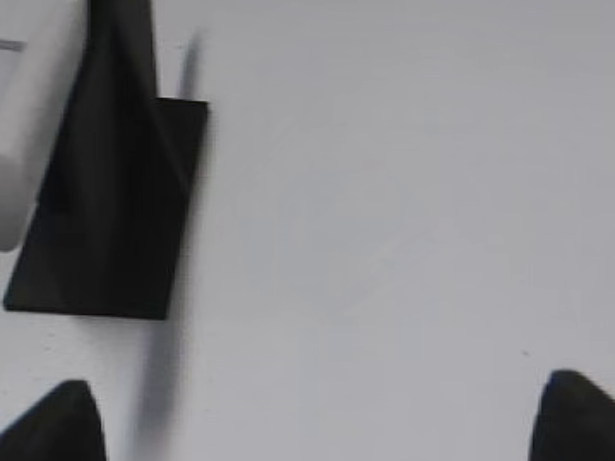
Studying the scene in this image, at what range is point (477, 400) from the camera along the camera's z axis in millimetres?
399

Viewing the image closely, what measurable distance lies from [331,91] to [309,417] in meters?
0.228

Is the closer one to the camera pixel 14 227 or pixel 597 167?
pixel 14 227

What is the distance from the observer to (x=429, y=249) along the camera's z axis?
45.7 cm

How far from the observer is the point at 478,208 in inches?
18.82

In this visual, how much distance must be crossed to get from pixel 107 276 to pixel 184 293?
39mm

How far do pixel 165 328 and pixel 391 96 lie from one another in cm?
21.7

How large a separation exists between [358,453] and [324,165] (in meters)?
0.181

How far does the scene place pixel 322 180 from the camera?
0.484 meters

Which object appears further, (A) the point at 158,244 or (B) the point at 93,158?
(A) the point at 158,244

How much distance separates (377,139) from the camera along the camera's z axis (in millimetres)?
509

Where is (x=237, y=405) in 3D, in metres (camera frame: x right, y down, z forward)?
(-0.033, 0.082, 0.390)

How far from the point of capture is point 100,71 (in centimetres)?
36.7

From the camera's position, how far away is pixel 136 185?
17.48 inches

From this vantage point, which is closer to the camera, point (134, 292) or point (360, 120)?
point (134, 292)

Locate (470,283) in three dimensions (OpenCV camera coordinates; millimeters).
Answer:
(87, 28, 444)

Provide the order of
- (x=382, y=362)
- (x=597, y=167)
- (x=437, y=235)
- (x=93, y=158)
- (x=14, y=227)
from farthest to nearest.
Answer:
(x=597, y=167), (x=437, y=235), (x=382, y=362), (x=93, y=158), (x=14, y=227)

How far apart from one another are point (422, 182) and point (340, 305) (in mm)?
102

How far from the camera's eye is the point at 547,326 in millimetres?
429

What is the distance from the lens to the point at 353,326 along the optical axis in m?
0.422

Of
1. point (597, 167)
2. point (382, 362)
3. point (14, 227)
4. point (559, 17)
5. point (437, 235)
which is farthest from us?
point (559, 17)

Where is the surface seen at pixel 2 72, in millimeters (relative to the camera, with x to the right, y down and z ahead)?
(-182, -94, 516)

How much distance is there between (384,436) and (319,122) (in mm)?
209
